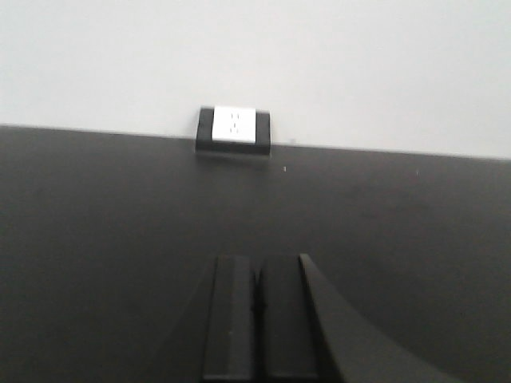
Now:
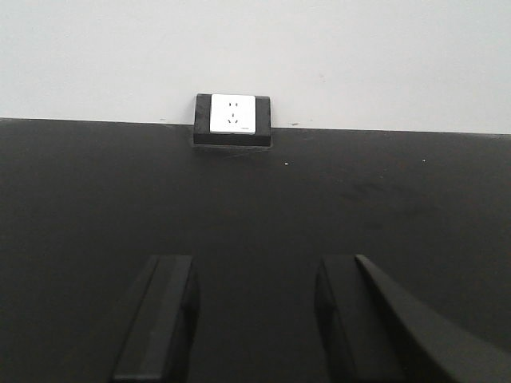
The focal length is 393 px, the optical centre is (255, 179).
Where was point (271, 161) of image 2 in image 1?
[271, 166]
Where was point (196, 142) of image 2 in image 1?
[198, 149]
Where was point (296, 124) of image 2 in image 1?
[294, 140]
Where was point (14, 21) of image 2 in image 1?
[34, 32]
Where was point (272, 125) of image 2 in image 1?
[271, 139]
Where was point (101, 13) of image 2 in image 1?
[115, 28]
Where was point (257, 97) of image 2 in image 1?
[257, 111]
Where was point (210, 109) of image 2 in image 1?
[212, 119]
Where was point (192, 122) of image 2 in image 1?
[194, 134]
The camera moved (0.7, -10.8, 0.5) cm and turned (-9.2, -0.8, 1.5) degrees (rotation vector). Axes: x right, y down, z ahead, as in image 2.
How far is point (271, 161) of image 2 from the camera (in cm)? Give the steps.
In image 1: (271, 166)
Lens distortion: small
Without the rotation = (271, 166) rotated by (9.2, 0.8, -1.5) degrees = (276, 101)
Shift in y = 101 - 161 = -60 px
Pixels from centre = 101 - 179 = -78 px
Depth = (focal length * move down - pixels from centre * move ahead) / shift = (393 * (-10.8) - (-78) * 0.5) / (-60) = (-4244.4 - (-39)) / (-60) = -4205.4 / (-60) = 70.1 cm
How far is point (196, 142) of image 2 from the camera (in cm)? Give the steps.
In image 1: (198, 149)
Lens distortion: small
Without the rotation = (198, 149) rotated by (9.2, 0.8, -1.5) degrees = (201, 86)
Shift in y = 86 - 142 = -56 px
Pixels from centre = 86 - 179 = -93 px
Depth = (focal length * move down - pixels from centre * move ahead) / shift = (393 * (-10.8) - (-93) * 0.5) / (-56) = (-4244.4 - (-46.5)) / (-56) = -4197.9 / (-56) = 75.0 cm
